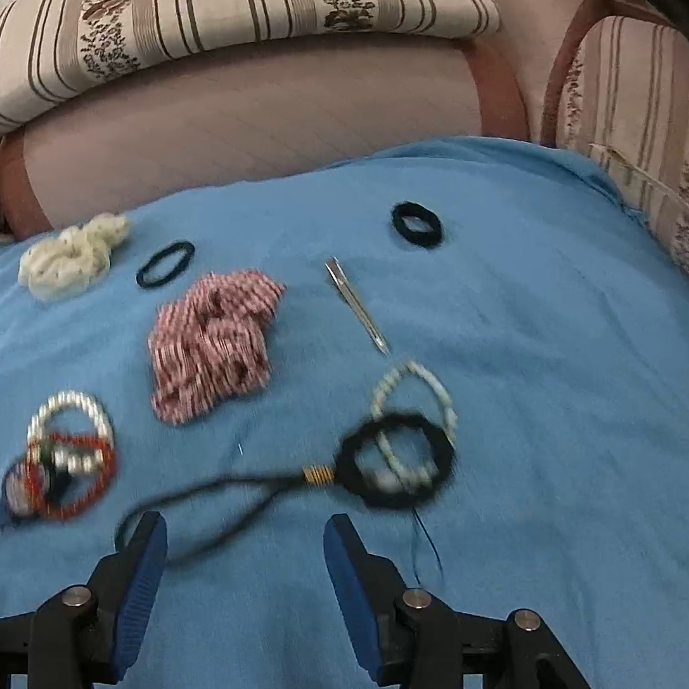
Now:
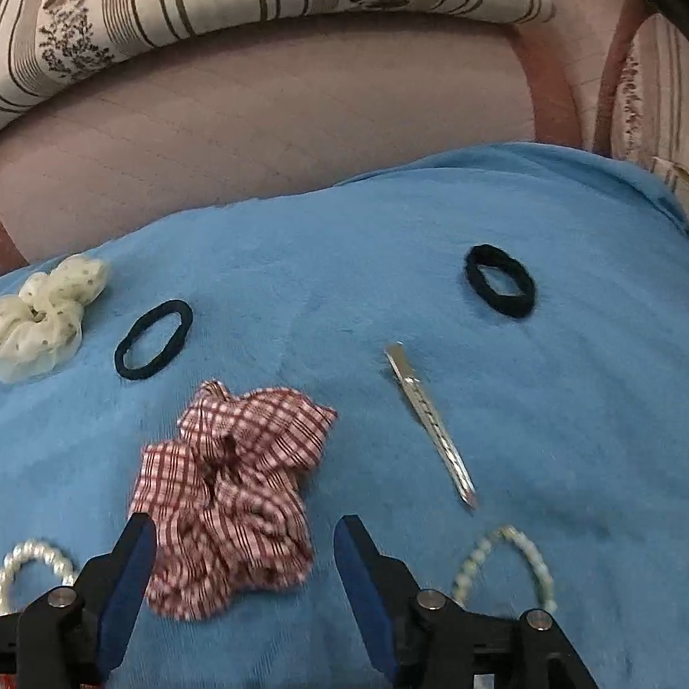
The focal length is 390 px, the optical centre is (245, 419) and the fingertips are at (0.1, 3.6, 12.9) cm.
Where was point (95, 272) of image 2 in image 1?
[121, 224]
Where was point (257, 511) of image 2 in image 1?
[233, 333]
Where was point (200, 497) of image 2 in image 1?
[196, 329]
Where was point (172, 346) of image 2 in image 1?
[179, 267]
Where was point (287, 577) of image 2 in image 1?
[252, 378]
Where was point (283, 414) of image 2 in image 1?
[250, 281]
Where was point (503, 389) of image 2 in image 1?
[414, 286]
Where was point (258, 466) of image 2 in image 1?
[234, 313]
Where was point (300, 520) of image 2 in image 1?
[260, 343]
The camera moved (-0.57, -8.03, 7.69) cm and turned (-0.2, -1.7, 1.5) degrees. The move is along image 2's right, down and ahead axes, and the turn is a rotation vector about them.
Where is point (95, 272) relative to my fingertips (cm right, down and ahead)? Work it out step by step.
Match in image 1: (121, 224)
Lens distortion: too large to triangulate
Depth by eye ≈ 25.5 cm
Right of the camera ≈ -11.0 cm
Down from the camera ≈ -10.7 cm
Offset = (right, down, depth) − fingertips = (-11.0, -10.7, 25.5) − (0.1, 3.6, 12.9) = (-11.1, -14.3, 12.6) cm
Between the fingers? no
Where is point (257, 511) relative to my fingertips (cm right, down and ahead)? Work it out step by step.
Match in image 1: (233, 333)
Lens distortion: small
With the camera's turn undone = (233, 333) rotated by (0.2, 1.7, -1.5) degrees = (242, 332)
Parallax in y = 332 − 511 = -179 px
Pixels from centre = 332 − 419 = -87 px
Depth = (focal length × move down − pixels from centre × move ahead) / parallax = (390 × (-8.03) − (-87) × 7.69) / (-179) = (-3131.7 − (-669.03)) / (-179) = -2462.67 / (-179) = 13.8 cm
Right of the camera = (x − centre x) × depth / focal length = (257 − 245) × 13.8 / 390 = 0.4 cm
Down from the camera = (y − centre y) × depth / focal length = (511 − 419) × 13.8 / 390 = 3.3 cm
Offset = (right, down, depth) − fingertips = (0.4, 3.3, 13.8) − (0.1, 3.6, 12.9) = (0.3, -0.3, 0.9) cm
Between the fingers? maybe
